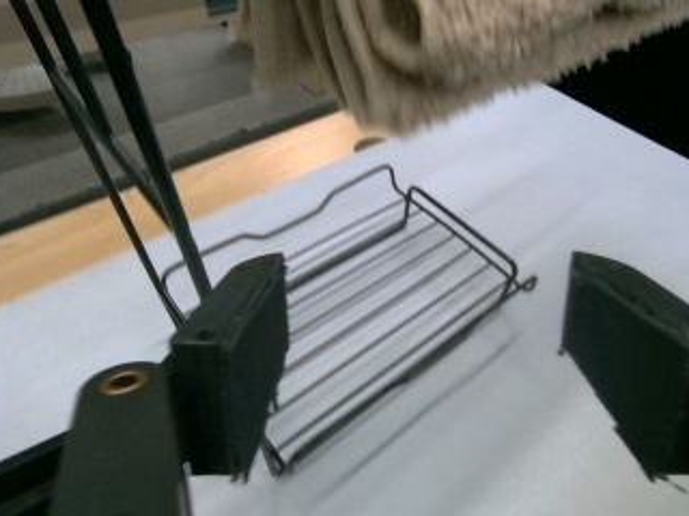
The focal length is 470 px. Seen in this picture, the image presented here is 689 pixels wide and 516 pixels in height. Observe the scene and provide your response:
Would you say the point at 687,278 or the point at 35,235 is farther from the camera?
the point at 35,235

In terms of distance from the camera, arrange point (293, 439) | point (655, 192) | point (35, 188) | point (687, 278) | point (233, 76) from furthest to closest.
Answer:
point (233, 76), point (35, 188), point (655, 192), point (687, 278), point (293, 439)

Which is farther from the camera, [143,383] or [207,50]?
[207,50]

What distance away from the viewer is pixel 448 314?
335 mm

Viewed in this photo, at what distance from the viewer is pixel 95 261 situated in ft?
1.26

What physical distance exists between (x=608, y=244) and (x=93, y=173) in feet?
4.53

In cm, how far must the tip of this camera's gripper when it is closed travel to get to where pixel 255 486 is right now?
19.7

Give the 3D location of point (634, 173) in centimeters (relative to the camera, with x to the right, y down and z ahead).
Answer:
(30.2, -8.9, 46.3)

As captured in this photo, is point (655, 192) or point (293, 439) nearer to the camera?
point (293, 439)

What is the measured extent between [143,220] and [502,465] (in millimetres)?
344

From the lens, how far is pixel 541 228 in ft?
1.32

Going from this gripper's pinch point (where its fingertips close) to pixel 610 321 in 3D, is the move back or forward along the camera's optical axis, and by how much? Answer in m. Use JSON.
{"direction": "back", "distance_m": 0.032}

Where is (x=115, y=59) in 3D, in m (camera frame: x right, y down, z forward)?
(-0.043, -0.037, 0.090)

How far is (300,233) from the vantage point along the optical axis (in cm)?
38.8

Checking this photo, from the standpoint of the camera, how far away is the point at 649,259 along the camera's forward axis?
0.38 metres

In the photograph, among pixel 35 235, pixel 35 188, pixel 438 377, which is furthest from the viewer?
pixel 35 188

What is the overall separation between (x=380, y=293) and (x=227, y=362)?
0.924ft

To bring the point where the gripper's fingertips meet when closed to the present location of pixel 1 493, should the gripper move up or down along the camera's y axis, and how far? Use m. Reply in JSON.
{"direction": "down", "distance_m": 0.024}

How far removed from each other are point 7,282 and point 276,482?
265mm

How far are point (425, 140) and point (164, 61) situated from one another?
1681mm

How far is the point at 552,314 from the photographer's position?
337 millimetres

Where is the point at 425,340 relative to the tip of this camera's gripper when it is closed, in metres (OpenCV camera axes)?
(0.038, 0.051, 0.209)

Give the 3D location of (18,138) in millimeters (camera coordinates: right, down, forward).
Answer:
(-982, -362, 1466)

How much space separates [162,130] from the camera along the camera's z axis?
1.52m

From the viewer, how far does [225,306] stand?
8.0 cm

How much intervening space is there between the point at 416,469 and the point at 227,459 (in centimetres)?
21.8

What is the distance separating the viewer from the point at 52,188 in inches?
52.19
